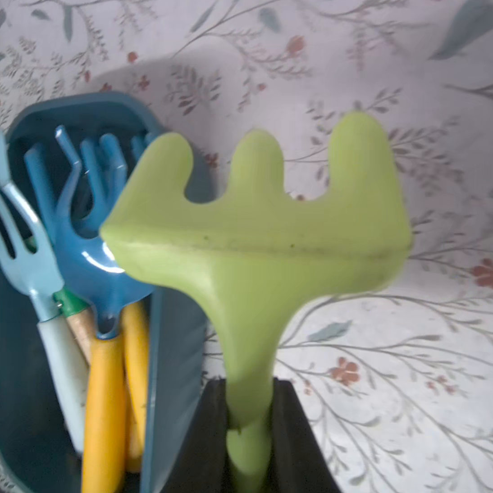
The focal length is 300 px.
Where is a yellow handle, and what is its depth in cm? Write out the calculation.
Position in the image: (103, 468)
Edge pixels: (85, 417), (125, 419)
Size in pixels = √((125 - 85)² + (419 - 417)²) = 40 px
Physical size ≈ 2.4 cm
Distance = focal length × physical size / size in pixels = 300 × 2.4 / 40 = 18.0 cm
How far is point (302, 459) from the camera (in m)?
0.063
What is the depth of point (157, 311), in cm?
15.4
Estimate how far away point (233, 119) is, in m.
0.211
